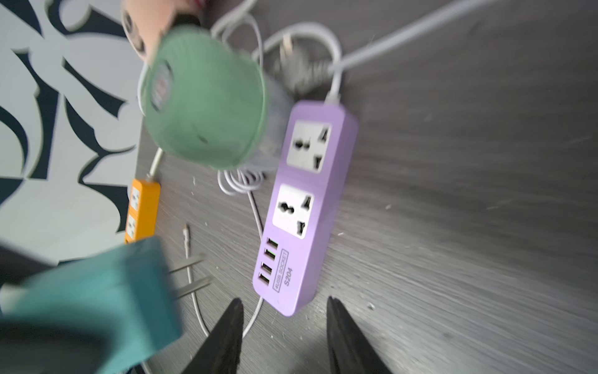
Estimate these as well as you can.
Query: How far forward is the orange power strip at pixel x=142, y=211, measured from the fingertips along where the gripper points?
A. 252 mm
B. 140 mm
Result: A
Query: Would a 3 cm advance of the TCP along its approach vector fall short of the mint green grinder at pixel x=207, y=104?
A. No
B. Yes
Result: B
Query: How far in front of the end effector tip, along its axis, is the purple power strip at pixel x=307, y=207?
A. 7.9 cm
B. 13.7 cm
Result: A
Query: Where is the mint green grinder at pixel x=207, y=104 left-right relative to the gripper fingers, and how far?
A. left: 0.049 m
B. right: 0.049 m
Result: A
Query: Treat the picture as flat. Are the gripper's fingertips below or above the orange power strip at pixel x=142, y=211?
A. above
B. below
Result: B
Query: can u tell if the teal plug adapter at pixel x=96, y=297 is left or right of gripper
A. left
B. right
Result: A
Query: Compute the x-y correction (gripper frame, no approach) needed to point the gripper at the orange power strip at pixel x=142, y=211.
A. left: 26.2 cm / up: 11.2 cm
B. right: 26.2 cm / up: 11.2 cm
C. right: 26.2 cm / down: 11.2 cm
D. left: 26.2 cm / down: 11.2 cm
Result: D
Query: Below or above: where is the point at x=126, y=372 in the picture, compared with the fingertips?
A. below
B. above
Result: A
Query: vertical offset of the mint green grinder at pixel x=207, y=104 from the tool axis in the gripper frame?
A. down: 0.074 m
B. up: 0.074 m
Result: B
